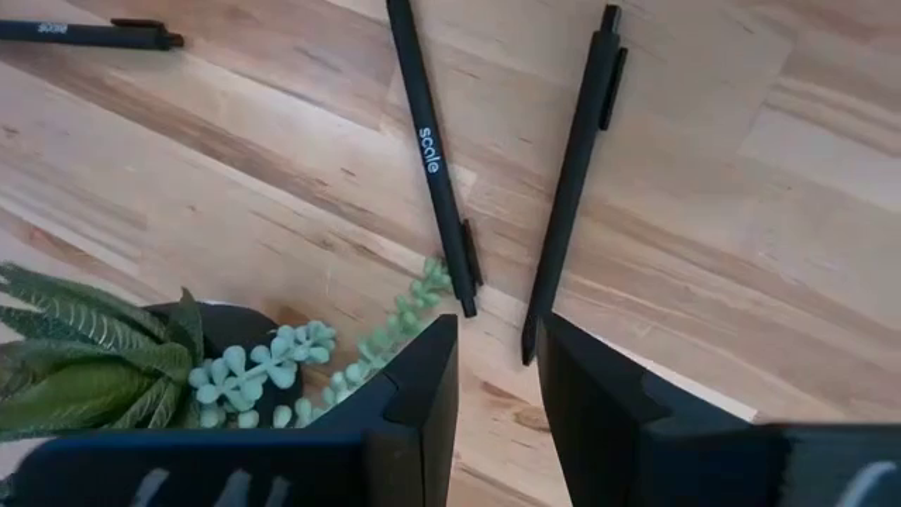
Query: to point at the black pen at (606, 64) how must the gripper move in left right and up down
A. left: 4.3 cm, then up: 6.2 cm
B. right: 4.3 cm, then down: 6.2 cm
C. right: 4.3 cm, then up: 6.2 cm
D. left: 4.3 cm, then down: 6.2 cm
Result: C
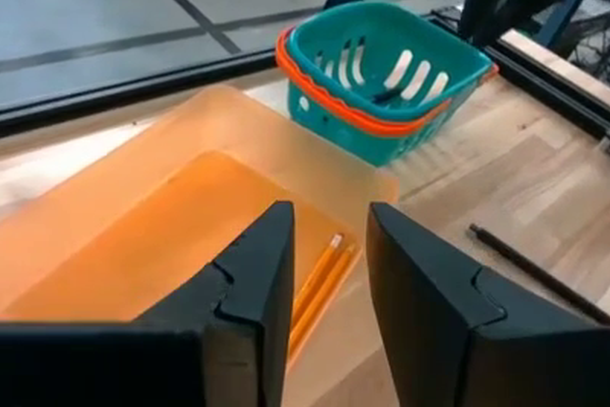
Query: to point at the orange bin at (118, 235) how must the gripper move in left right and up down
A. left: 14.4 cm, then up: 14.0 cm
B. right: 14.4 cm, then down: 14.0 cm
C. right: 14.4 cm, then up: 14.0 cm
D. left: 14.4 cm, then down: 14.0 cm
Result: D
